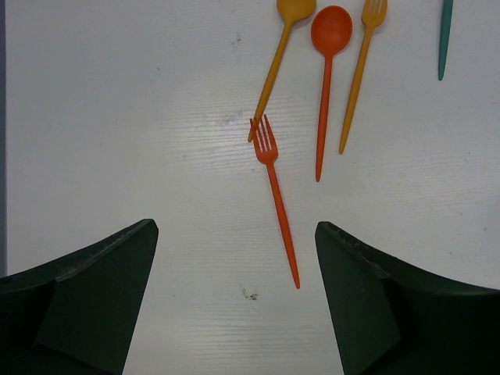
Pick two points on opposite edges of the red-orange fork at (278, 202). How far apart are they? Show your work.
Real span ≈ 16.9 cm
Edge pixels: (259, 122), (299, 284)
Span in the image = √((299 - 259)² + (284 - 122)²) = 167 px
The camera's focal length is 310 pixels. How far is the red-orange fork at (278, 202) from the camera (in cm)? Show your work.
Depth = focal length · real span / span in the image = 310 · 16.9 / 167 = 31.4 cm
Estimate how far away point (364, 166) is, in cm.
30.3
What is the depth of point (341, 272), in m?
0.111
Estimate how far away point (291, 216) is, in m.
0.309
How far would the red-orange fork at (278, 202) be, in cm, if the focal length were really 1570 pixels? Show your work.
Depth = focal length · real span / span in the image = 1570 · 16.9 / 167 = 158.9 cm
